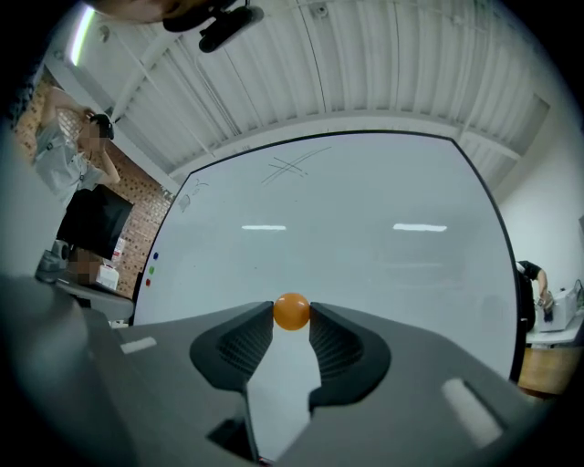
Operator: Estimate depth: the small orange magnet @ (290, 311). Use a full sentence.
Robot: The distance between the camera and the small orange magnet @ (290, 311) comes out to 10.0 centimeters.
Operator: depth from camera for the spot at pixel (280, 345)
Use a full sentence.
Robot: The z-distance from the camera to the spot at pixel (280, 345) is 18.9 centimeters.
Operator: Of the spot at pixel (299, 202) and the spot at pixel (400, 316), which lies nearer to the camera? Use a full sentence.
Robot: In the comparison between the spot at pixel (299, 202) and the spot at pixel (400, 316), the closer to the camera is the spot at pixel (400, 316).
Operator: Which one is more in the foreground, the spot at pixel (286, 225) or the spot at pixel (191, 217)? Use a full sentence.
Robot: Of the spot at pixel (191, 217) and the spot at pixel (286, 225), the one nearer the lens is the spot at pixel (286, 225).
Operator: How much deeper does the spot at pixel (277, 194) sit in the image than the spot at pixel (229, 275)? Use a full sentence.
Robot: The depth of the spot at pixel (277, 194) minus the depth of the spot at pixel (229, 275) comes out to 6.8 centimeters.
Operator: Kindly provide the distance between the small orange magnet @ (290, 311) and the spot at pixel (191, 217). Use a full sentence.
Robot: The direct distance between the small orange magnet @ (290, 311) and the spot at pixel (191, 217) works out to 50.0 centimeters.
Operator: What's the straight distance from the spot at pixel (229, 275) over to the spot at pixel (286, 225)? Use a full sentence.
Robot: The spot at pixel (229, 275) and the spot at pixel (286, 225) are 16.6 centimeters apart.
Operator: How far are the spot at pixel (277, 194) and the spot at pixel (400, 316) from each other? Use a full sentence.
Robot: The spot at pixel (277, 194) and the spot at pixel (400, 316) are 35.4 centimeters apart.
